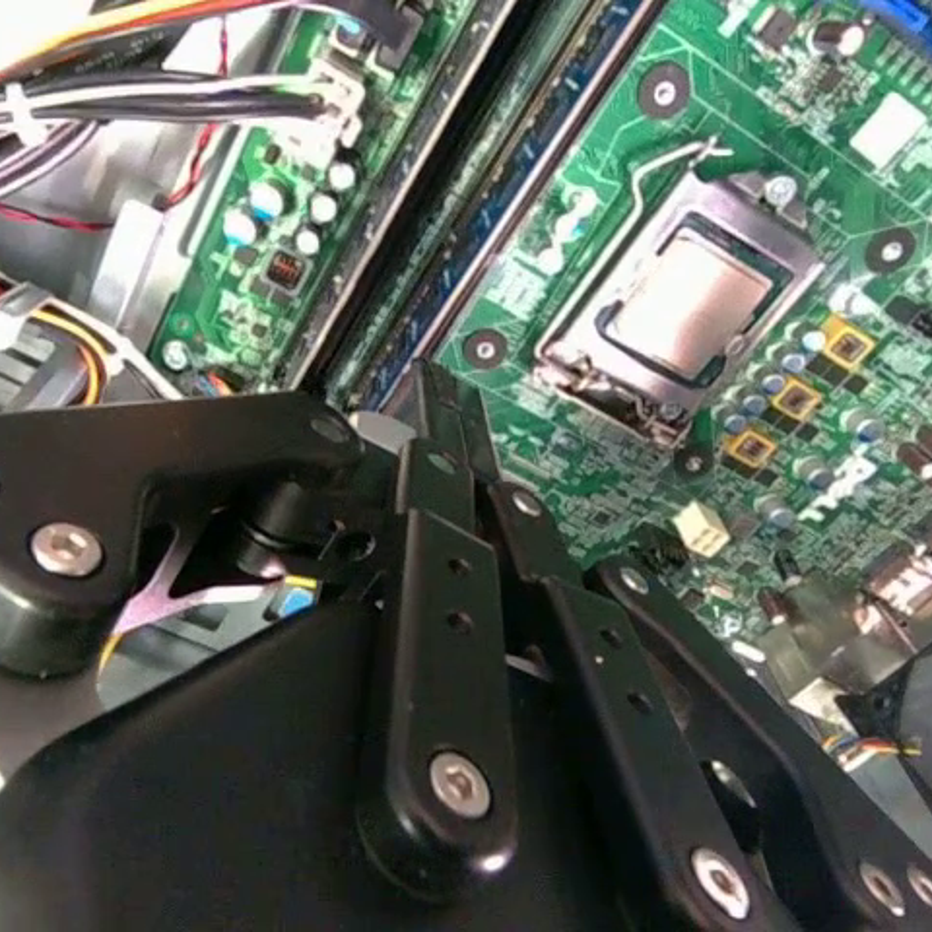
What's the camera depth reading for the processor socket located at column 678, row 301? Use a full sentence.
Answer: From the viewpoint of this photo, the processor socket located at column 678, row 301 is 19.8 cm away.
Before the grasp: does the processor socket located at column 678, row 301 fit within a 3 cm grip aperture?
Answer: No.
